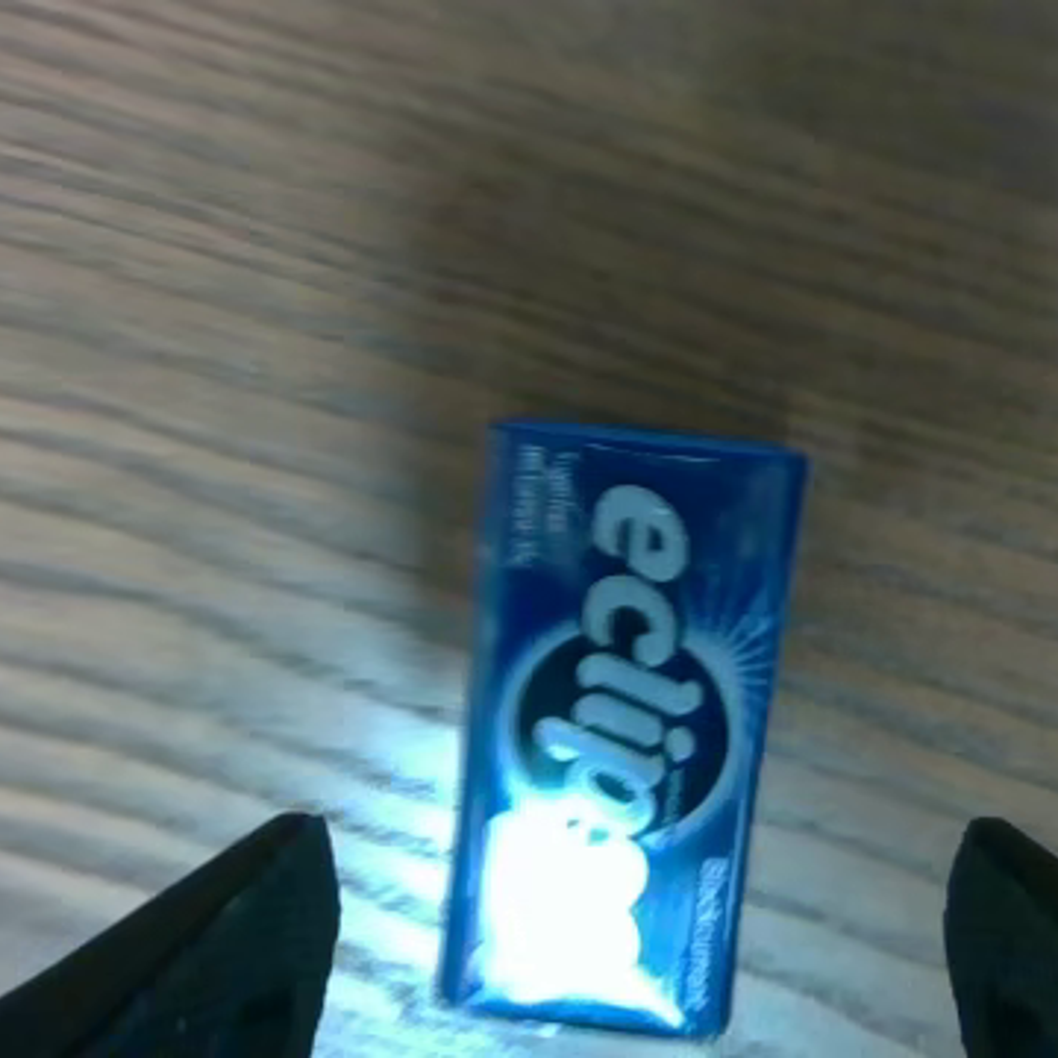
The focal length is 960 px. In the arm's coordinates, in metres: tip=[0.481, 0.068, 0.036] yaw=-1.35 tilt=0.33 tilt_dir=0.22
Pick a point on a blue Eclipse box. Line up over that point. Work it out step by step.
Blue Eclipse box: at (636, 542)
Where the gripper would land: (627, 786)
Error right in the image: about 0.001 m
Error up in the image: about 0.029 m
Image right, in the arm's axes = (cos(yaw), sin(yaw)) = (cos(-1.35), sin(-1.35)) = (0.219, -0.976)
Image up, in the arm's axes = (-sin(yaw), cos(yaw)) = (0.976, 0.219)
Move = error right * image right + error up * image up = 0.001 * (0.219, -0.976) + 0.029 * (0.976, 0.219) = (0.029, 0.005) m
New position = tip + move = (0.481, 0.068) + (0.029, 0.005) = (0.510, 0.073) m
Distance to move = sqrt(0.029^2 + 0.005^2) = 0.029 m
Lined up already (within 0.02 m)? 0.029 >= 0.02, so no
